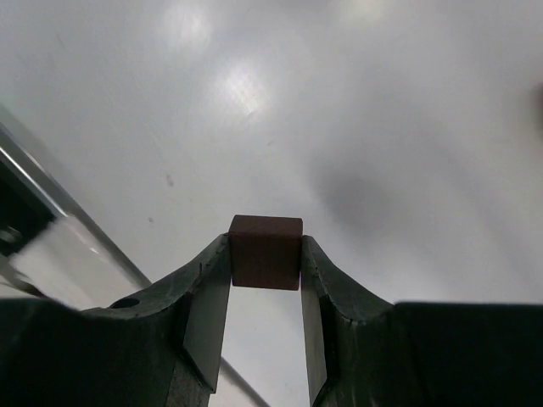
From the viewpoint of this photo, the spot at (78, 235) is 30.5 centimeters away.
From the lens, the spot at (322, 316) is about 6.9 centimeters away.
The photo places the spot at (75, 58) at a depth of 25.1 centimeters.
